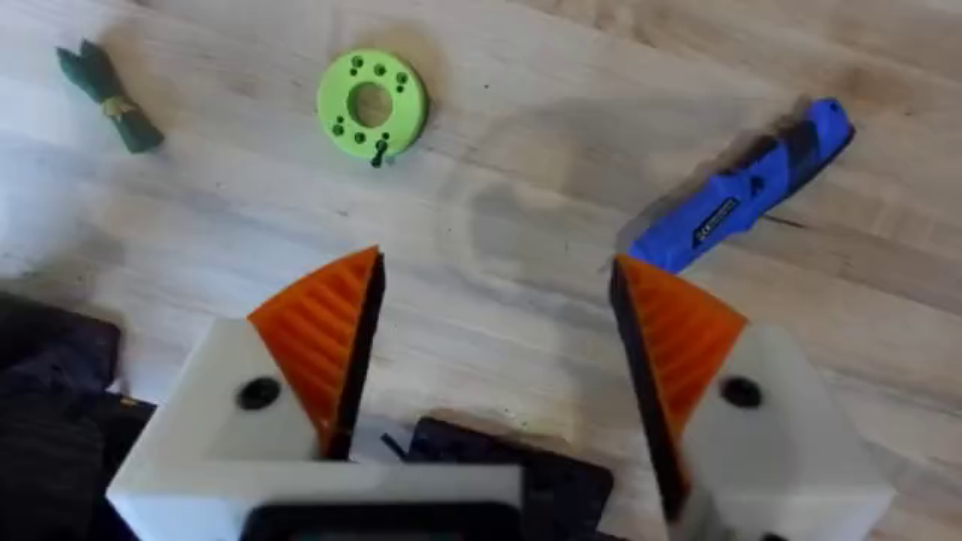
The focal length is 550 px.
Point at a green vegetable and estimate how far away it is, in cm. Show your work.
Pixel: (110, 93)
Edge pixels: (78, 52), (145, 150)
Size in the image = √((145 − 78)² + (150 − 52)²) = 119 px
True size ≈ 9.4 cm
Distance = focal length × true size ÷ size in the image = 550 × 9.4 ÷ 119 = 43.4 cm
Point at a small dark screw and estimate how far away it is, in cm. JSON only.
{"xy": [379, 149], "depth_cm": 46.2}
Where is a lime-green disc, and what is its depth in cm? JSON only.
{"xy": [372, 105], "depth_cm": 47.0}
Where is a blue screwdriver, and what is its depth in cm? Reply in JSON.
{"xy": [737, 197], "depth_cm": 44.1}
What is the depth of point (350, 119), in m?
0.46
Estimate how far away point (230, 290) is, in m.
0.51
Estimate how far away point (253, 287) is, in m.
0.51
